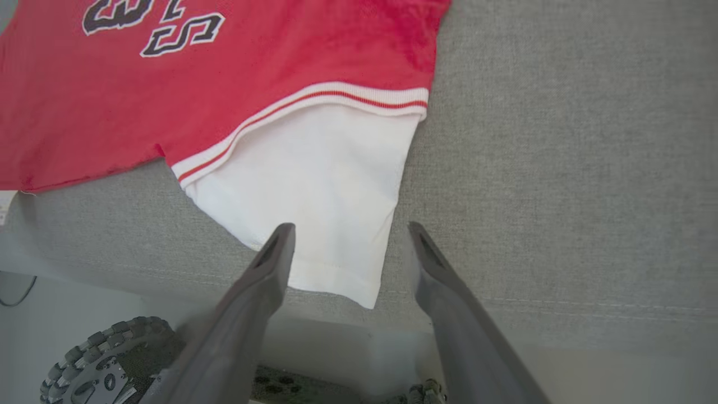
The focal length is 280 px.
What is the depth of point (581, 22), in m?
0.131
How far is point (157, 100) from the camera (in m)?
0.190
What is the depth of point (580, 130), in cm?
12.9
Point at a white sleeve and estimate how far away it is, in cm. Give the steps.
Pixel: (314, 185)
Endpoints: (219, 167), (393, 211)
Size in the image = sqrt((393 - 219)**2 + (211 - 167)**2) = 179 px
Physical size ~ 10.9 cm
Depth = focal length * physical size / size in the image = 280 * 10.9 / 179 = 17.1 cm
